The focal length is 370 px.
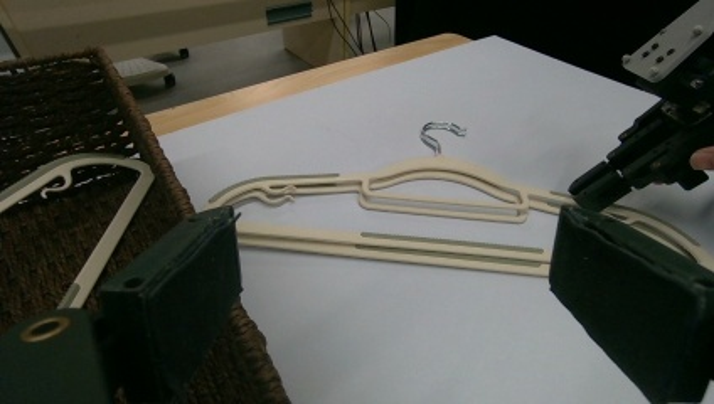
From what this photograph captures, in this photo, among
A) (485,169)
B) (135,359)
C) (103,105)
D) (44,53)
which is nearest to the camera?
(135,359)

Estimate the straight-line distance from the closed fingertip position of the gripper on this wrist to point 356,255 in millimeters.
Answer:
183

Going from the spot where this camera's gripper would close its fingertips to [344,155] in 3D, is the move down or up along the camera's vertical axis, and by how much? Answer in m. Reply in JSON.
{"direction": "up", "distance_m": 0.057}

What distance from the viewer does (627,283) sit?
0.234 feet

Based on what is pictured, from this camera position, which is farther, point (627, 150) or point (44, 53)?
point (44, 53)

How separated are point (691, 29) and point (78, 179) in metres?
0.501

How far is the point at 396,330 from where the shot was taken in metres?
0.250

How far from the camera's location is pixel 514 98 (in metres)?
0.505

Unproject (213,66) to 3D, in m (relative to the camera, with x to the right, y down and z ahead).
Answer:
(-0.772, -0.723, 1.940)

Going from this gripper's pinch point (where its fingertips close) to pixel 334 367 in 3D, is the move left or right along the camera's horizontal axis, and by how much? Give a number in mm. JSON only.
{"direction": "left", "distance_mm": 24}

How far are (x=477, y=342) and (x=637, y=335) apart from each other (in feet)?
0.623

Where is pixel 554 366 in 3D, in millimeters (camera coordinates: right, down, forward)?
(128, 107, 235)

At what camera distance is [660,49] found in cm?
26.9

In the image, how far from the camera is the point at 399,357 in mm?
235

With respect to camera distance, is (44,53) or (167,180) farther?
(44,53)

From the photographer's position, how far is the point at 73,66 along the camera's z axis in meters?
0.279

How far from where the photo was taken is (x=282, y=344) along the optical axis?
0.239 m

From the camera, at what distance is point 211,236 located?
0.267 feet

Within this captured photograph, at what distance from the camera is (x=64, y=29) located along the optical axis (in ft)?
3.633

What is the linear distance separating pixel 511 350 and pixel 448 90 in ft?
1.237

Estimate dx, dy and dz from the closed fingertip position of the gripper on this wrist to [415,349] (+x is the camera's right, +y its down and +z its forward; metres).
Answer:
(0.028, 0.090, 0.127)

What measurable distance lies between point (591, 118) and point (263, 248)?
1.451 feet

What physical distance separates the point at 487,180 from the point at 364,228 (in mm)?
137

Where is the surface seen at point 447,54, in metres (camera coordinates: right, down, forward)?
(0.150, -0.247, 0.610)

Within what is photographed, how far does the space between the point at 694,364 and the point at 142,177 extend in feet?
1.226

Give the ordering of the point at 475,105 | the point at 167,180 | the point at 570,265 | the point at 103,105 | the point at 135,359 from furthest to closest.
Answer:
the point at 475,105 > the point at 103,105 > the point at 167,180 > the point at 570,265 > the point at 135,359

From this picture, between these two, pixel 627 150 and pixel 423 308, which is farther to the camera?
pixel 627 150
